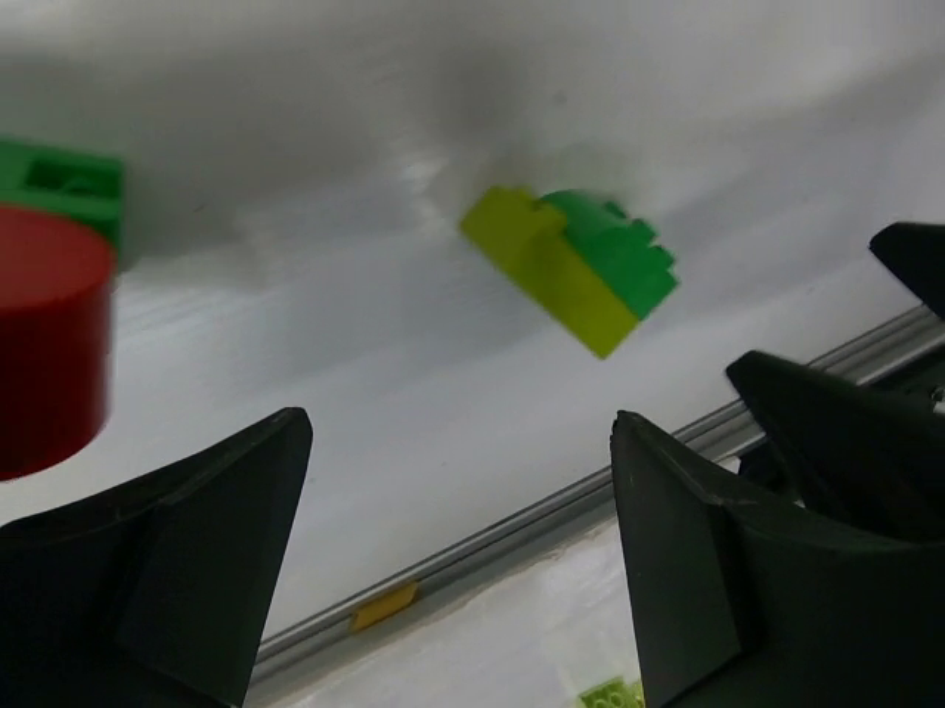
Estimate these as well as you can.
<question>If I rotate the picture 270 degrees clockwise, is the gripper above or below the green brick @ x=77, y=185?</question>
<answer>Above</answer>
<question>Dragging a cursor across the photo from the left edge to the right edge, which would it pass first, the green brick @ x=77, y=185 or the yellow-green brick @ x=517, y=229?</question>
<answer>The green brick</answer>
